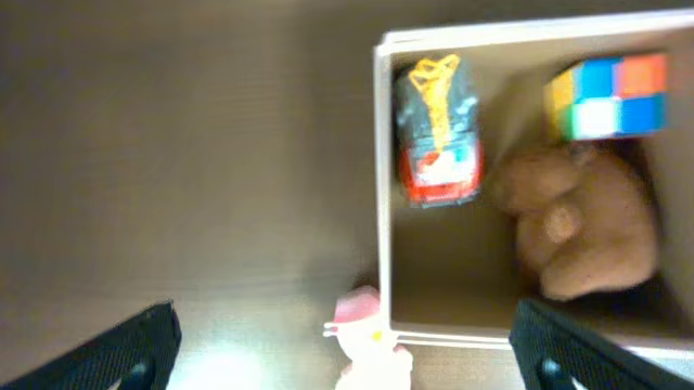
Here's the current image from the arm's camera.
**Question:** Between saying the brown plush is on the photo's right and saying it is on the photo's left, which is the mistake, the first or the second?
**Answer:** the second

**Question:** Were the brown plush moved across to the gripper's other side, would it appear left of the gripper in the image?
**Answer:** yes

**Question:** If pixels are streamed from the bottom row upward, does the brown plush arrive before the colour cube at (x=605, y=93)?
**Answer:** yes

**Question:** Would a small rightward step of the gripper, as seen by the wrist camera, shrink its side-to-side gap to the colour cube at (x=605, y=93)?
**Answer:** yes

